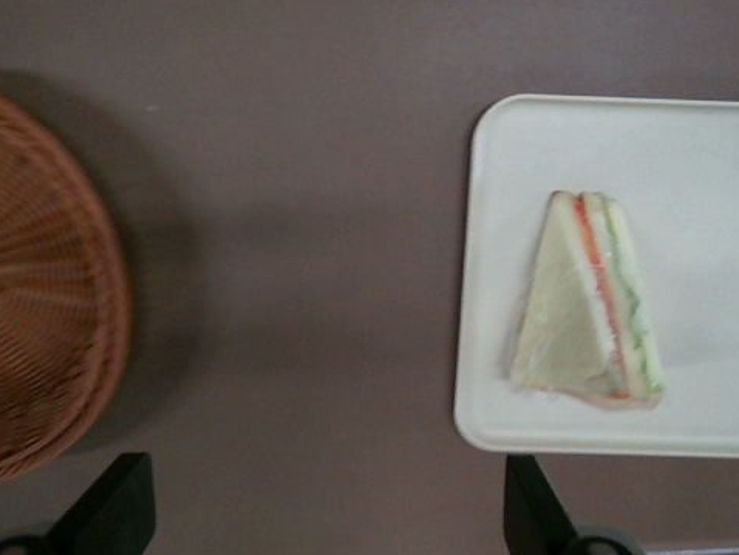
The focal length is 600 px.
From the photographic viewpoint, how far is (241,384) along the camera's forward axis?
464 millimetres

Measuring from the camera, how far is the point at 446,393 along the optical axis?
0.46 m

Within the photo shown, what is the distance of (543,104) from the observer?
40.0cm

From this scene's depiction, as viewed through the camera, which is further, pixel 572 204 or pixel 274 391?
pixel 274 391

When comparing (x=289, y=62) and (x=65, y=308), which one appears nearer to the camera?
(x=289, y=62)

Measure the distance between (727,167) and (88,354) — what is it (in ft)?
1.55

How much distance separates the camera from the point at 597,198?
41.3 centimetres

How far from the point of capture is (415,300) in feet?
1.46

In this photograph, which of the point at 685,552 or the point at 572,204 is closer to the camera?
the point at 572,204

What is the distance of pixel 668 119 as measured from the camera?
40.2cm

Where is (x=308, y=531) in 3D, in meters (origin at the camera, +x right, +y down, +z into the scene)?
(-0.051, 0.210, 0.498)

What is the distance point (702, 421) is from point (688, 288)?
0.359ft

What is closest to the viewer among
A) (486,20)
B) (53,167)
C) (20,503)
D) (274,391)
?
(53,167)

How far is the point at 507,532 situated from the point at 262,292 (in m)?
0.33

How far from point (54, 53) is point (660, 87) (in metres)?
0.41

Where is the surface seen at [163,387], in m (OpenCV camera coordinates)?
(-0.160, 0.085, 0.466)

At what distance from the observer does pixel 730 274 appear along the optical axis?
1.407 feet

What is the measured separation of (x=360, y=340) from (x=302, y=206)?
0.360 feet

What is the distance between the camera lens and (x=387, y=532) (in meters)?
0.50

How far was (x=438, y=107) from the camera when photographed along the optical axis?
0.41m

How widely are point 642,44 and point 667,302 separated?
0.18 metres

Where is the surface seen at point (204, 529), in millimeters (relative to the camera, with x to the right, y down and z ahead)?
(-137, 209, 500)

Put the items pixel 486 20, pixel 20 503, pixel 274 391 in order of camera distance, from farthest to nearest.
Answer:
1. pixel 20 503
2. pixel 274 391
3. pixel 486 20
